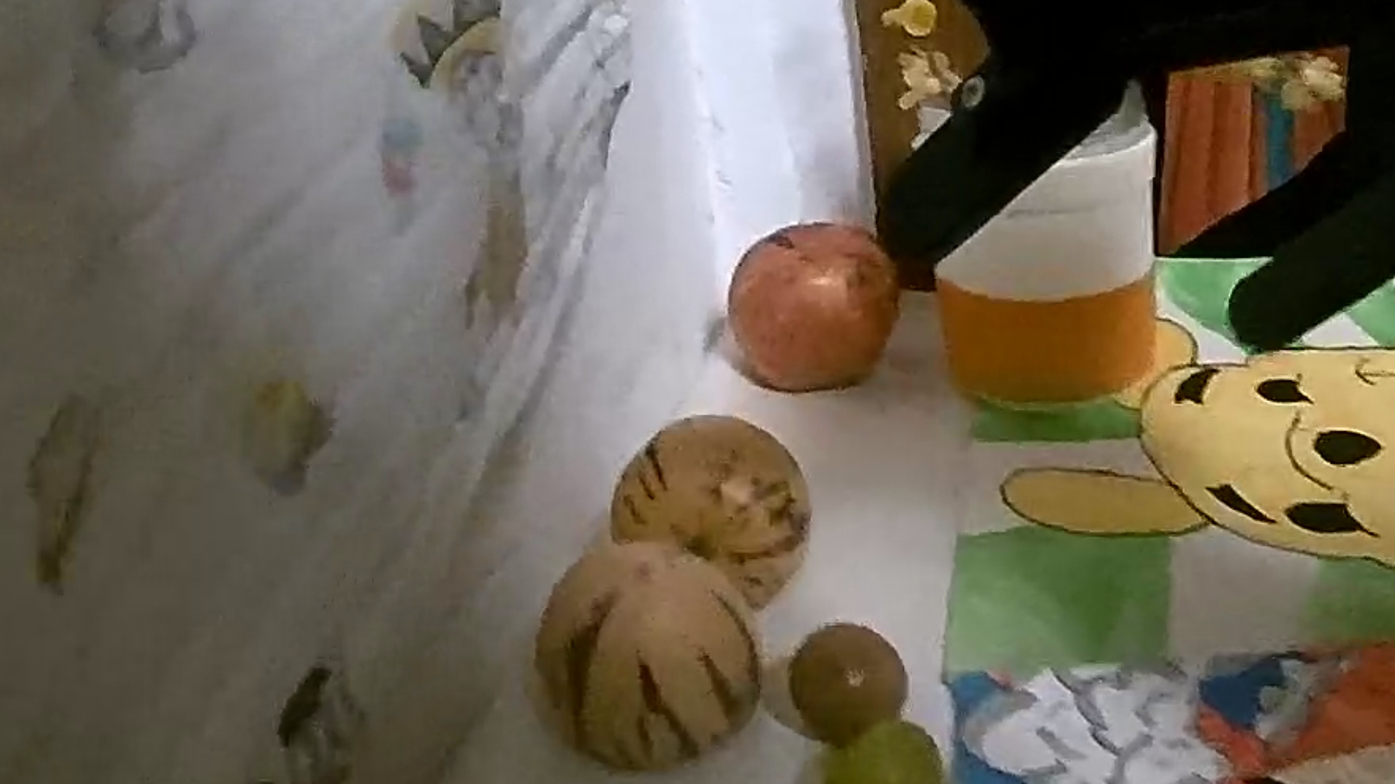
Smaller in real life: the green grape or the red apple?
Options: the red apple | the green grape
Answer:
the green grape
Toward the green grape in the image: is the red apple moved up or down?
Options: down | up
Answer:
down
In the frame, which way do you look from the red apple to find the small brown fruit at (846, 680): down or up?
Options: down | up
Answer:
down
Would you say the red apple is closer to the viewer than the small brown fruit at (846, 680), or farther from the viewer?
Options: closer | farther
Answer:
farther
